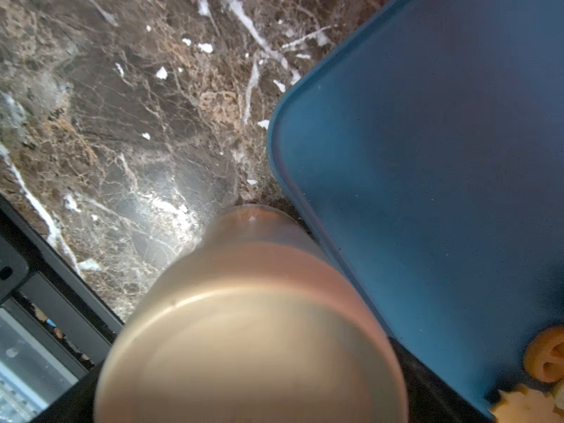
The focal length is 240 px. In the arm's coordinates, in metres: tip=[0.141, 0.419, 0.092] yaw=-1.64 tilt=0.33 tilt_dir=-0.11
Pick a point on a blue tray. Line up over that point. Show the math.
Blue tray: pixel (433, 135)
Where the gripper would land: (255, 280)
Offset right in the picture ~ 0.111 m
Offset up in the picture ~ 0.092 m
Picture right, in the arm's axes = (cos(yaw), sin(yaw)) = (cos(-1.64), sin(-1.64)) = (-0.069, -0.998)
Picture up, in the arm's axes = (-sin(yaw), cos(yaw)) = (0.998, -0.069)
Move = offset right * picture right + offset up * picture up = 0.111 * (-0.069, -0.998) + 0.092 * (0.998, -0.069) = (0.084, -0.117) m
New position = tip + move = (0.141, 0.419) + (0.084, -0.117) = (0.225, 0.302) m
Distance to move = sqrt(0.084**2 + (-0.117)**2) = 0.144 m
Already lined up (within 0.02 m)? 0.144 >= 0.02, so no
